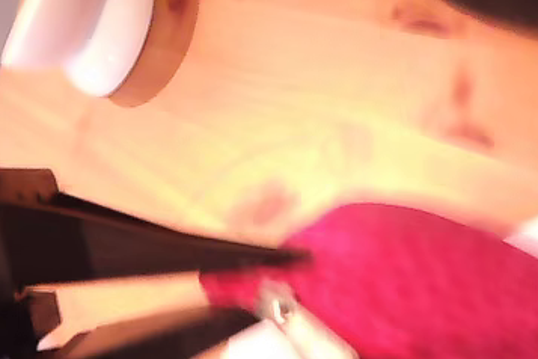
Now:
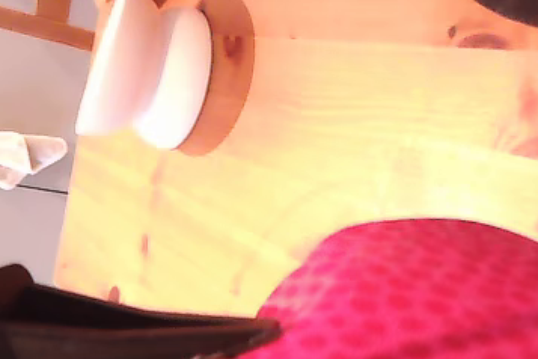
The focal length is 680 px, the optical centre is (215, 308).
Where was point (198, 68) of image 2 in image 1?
[138, 17]
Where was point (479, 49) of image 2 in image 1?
[420, 33]
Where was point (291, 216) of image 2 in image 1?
[222, 178]
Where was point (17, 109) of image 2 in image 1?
out of view
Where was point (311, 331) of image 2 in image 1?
moved
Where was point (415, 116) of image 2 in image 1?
[352, 92]
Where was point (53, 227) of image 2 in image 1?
out of view
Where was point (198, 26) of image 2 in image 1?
out of view
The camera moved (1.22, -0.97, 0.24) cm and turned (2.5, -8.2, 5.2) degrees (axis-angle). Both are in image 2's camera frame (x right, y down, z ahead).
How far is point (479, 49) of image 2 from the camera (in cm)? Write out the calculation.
Same point in image 1: (420, 33)
Lens distortion: small
With the camera's turn undone = (420, 33) rotated by (-2.5, 8.2, -5.2) degrees = (501, 31)
Disparity in x = 501 - 479 = 22 px
Pixels from centre = 501 - 215 = 286 px
Depth = (focal length * move right - pixels from centre * move ahead) / disparity = (680 * 1.22 - 286 * 0.24) / 22 = (829.6 - 68.64) / 22 = 760.96 / 22 = 34.6 cm
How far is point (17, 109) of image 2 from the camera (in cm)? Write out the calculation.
Same point in image 1: out of view, so can't triangulate
Estimated depth ~ 216.8 cm
